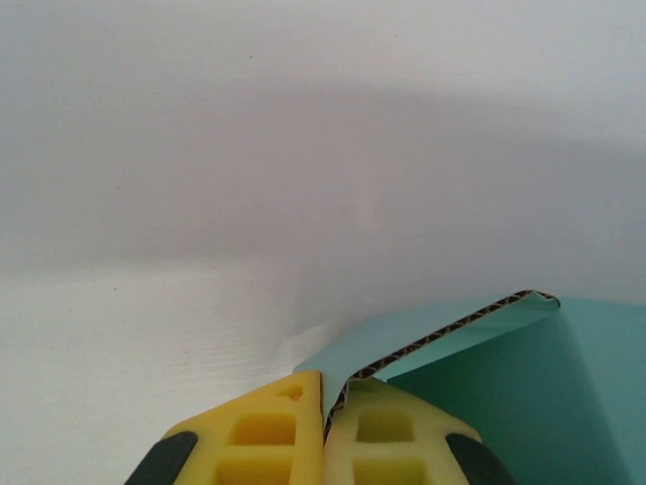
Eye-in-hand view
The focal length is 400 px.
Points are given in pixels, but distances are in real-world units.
- Distance (pixel 400,34, pixel 76,172): 16 centimeters.
- nearer the camera, pixel 175,298 or pixel 564,281: Pixel 175,298.
- viewer distance to pixel 76,172: 16 centimeters.
- Distance (pixel 383,97, pixel 564,281): 13 centimeters.
- pixel 111,461 distance from viewpoint: 16 centimeters.
- Euclidean distance pixel 287,275 to pixel 175,298: 5 centimeters.
